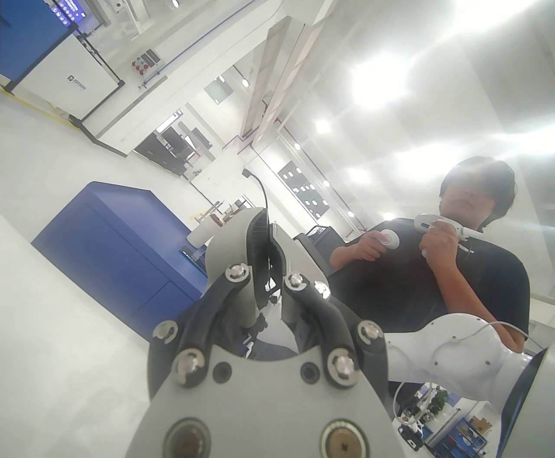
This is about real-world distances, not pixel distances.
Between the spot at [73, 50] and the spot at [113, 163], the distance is 1.72 m.
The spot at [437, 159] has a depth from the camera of 4.50 m.
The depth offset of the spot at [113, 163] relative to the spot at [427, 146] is -0.84 m.
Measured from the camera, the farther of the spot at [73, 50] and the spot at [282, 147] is the spot at [282, 147].
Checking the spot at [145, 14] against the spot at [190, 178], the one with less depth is the spot at [145, 14].
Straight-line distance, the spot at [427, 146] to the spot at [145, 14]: 6.28 m.
